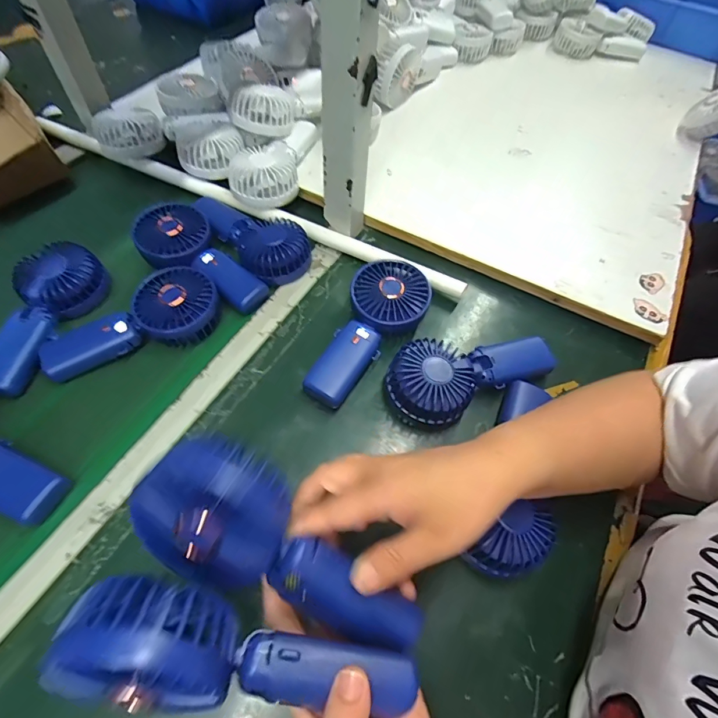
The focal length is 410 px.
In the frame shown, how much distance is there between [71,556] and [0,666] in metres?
0.07

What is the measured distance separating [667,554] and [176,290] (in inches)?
18.41

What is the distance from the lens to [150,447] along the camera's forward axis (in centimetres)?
39.2

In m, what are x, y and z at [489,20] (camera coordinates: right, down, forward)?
(0.245, -0.635, 0.775)

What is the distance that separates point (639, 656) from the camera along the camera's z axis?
229mm

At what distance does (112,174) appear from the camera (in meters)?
0.61

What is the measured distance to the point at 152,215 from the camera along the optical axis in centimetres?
49.9

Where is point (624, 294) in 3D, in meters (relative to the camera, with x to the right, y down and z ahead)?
(0.321, -0.079, 0.500)

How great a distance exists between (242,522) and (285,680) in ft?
0.27

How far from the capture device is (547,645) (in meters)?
0.33

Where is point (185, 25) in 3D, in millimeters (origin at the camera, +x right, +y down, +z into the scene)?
(-355, -681, 845)

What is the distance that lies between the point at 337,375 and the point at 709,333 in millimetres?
709

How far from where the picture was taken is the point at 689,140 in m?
0.70

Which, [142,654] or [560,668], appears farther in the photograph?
[560,668]

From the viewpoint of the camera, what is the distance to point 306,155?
0.59 meters

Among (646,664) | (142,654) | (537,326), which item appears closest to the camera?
(142,654)

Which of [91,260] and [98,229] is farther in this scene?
[98,229]

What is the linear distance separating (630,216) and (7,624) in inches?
31.57

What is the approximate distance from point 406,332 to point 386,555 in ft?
0.91

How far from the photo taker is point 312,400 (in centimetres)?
42.2

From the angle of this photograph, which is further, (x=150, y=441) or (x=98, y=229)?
(x=98, y=229)

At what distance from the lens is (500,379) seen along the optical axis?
42.6cm

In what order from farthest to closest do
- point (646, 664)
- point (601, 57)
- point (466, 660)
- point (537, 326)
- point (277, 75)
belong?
point (601, 57), point (277, 75), point (537, 326), point (466, 660), point (646, 664)
